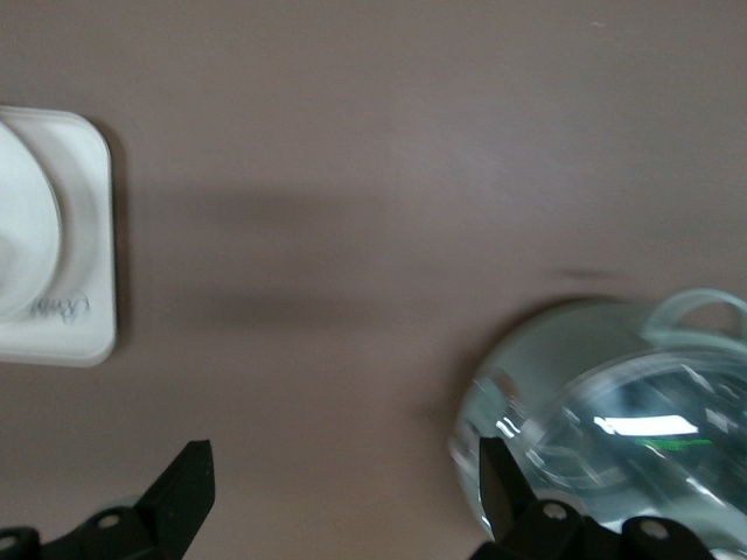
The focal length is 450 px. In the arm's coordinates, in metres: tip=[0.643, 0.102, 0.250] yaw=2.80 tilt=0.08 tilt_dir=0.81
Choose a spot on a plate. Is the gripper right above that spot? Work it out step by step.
Plate: pixel (23, 233)
Going straight down, the gripper lands at: (370, 294)
Gap right in the image ~ -0.310 m
Gap up in the image ~ 0.058 m
Image right, in the arm's axes = (cos(yaw), sin(yaw)) = (cos(2.80), sin(2.80)) = (-0.942, 0.335)
Image up, in the arm's axes = (-sin(yaw), cos(yaw)) = (-0.335, -0.942)
Move = gap right * image right + gap up * image up = -0.310 * (-0.942, 0.335) + 0.058 * (-0.335, -0.942) = (0.273, -0.158) m
Goal = tip + move = (0.643, 0.102) + (0.273, -0.158) = (0.916, -0.056) m
Length of the move = sqrt(0.273**2 + (-0.158)**2) = 0.315 m
Lined up (within 0.02 m)? 0.315 >= 0.02, so no
